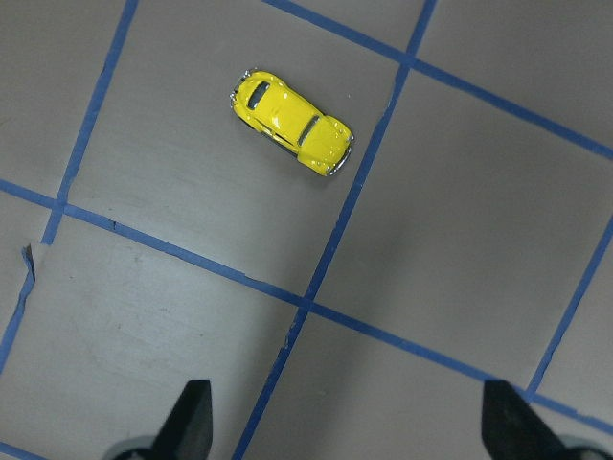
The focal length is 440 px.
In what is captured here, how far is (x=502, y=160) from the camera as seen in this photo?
41.7 centimetres

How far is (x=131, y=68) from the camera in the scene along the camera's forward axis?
0.39 meters

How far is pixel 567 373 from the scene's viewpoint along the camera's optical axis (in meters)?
0.44

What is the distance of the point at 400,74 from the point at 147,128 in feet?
0.77

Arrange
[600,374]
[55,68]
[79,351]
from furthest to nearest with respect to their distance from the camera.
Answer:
[600,374] → [79,351] → [55,68]

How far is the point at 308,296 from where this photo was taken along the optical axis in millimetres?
422

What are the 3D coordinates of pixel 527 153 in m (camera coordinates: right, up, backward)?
(0.205, 0.073, -0.417)

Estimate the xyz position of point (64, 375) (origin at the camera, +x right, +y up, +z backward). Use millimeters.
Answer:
(-231, -136, -420)

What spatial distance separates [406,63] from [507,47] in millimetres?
94

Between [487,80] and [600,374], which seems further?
[600,374]

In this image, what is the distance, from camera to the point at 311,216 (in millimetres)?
414

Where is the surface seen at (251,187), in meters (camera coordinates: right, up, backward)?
(-0.053, 0.041, -0.409)

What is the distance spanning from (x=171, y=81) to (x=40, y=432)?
35.5 cm

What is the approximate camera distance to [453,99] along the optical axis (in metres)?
0.41

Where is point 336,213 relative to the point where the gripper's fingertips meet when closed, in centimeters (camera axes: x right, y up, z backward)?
(1.3, 7.5, -25.5)

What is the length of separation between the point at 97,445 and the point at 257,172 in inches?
12.01

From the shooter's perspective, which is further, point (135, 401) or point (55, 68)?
point (135, 401)

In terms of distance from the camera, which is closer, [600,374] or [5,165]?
[5,165]

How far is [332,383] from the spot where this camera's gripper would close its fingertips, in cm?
28.8

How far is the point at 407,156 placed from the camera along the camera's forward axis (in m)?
0.41

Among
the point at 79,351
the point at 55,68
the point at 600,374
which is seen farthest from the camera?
the point at 600,374

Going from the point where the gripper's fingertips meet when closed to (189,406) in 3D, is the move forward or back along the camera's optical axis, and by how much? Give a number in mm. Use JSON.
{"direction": "back", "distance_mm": 34}

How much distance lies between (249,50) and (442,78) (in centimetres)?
17.6

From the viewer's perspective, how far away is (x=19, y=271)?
407 mm

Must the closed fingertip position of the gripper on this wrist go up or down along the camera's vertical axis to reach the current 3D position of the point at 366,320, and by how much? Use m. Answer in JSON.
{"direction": "down", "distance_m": 0.028}

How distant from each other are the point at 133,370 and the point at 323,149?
0.27 metres

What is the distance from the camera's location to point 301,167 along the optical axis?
1.343ft
